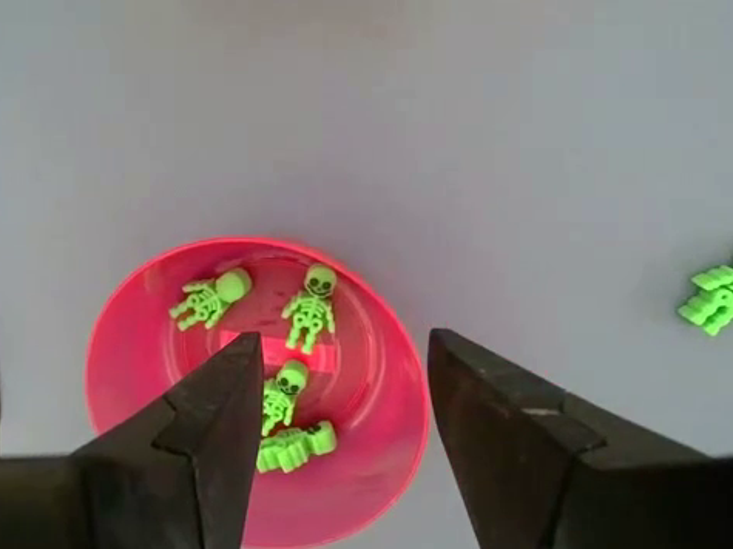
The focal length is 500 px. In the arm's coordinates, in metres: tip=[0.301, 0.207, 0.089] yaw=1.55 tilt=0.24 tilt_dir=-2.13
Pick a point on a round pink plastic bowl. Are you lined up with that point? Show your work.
Round pink plastic bowl: pixel (317, 503)
Going straight down, the gripper lands at: (370, 270)
Offset right in the image: about -0.015 m
Offset up in the image: about -0.086 m
Image right, in the arm's axes = (cos(yaw), sin(yaw)) = (cos(1.55), sin(1.55)) = (0.021, 1.000)
Image up, in the arm's axes = (-sin(yaw), cos(yaw)) = (-1.000, 0.021)
Move = offset right * image right + offset up * image up = -0.015 * (0.021, 1.000) + (-0.086) * (-1.000, 0.021) = (0.086, -0.017) m
New position = tip + move = (0.301, 0.207) + (0.086, -0.017) = (0.387, 0.190) m
Distance to move = sqrt(0.086^2 + (-0.017)^2) = 0.088 m
Lined up (within 0.02 m)? 0.088 >= 0.02, so no
